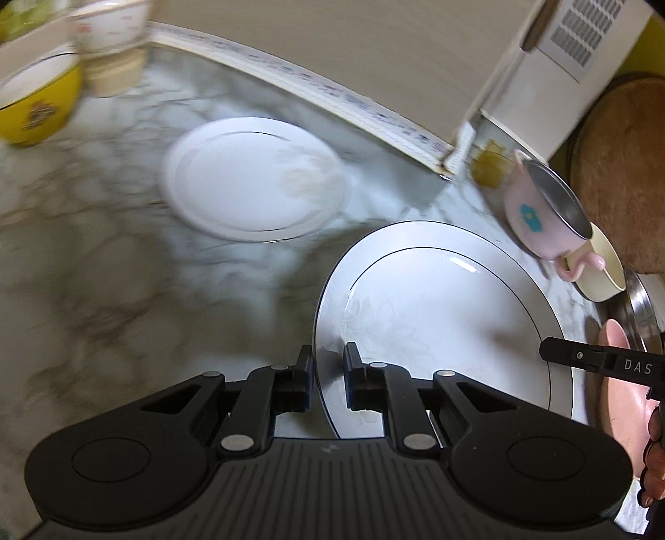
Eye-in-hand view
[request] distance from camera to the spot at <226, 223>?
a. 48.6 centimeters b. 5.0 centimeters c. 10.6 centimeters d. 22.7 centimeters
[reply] d.
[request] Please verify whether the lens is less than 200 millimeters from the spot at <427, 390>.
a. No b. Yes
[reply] b.
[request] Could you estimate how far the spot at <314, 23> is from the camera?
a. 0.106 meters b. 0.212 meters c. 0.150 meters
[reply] b.
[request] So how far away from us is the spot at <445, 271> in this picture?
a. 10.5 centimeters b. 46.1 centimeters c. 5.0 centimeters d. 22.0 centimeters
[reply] d.
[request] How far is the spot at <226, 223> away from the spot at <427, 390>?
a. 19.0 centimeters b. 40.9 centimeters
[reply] a.
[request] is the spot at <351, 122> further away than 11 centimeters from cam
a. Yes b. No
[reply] a.
